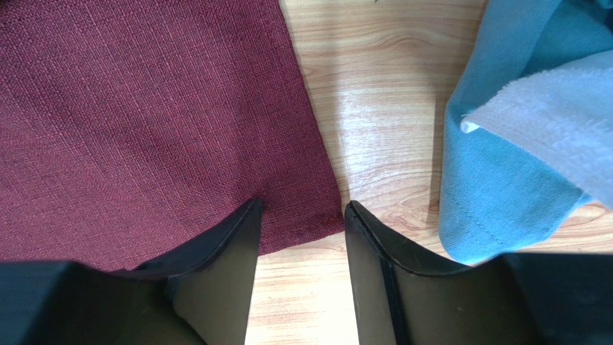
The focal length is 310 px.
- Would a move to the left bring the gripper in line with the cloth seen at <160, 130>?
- Yes.
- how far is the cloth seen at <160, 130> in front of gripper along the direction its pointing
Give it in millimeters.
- Approximately 19 mm.
